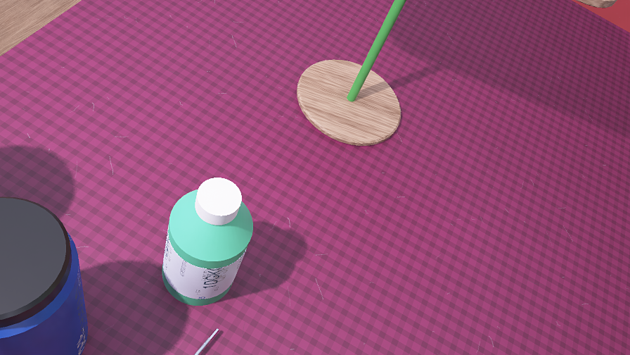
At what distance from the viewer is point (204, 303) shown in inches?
17.63

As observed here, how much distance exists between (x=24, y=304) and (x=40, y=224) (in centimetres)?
4.6

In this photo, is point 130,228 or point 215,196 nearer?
point 215,196

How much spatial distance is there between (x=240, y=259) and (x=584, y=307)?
1.231 ft

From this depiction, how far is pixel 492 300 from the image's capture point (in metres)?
0.535

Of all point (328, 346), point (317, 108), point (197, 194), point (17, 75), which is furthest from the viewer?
point (317, 108)

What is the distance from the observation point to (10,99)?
505mm

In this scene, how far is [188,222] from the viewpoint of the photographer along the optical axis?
37.6cm

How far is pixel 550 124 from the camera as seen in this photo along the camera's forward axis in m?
0.716

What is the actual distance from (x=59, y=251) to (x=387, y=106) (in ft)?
1.389

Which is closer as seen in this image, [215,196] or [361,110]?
[215,196]

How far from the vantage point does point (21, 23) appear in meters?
1.674

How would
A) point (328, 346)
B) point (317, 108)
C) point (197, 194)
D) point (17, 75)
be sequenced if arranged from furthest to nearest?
point (317, 108) > point (17, 75) > point (328, 346) > point (197, 194)

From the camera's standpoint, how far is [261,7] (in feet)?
2.231

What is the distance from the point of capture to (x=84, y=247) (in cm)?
44.8

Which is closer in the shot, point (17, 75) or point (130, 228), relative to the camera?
point (130, 228)

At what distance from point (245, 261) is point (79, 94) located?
234 millimetres

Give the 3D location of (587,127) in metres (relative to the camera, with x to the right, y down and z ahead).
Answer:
(0.368, -0.068, 0.735)

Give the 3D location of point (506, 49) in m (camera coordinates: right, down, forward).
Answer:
(0.276, -0.184, 0.783)

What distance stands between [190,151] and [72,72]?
0.146 m

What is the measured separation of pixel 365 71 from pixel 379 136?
0.241ft

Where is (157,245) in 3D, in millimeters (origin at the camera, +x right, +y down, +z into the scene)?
(-135, 58, 468)

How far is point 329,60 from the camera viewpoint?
0.649 meters
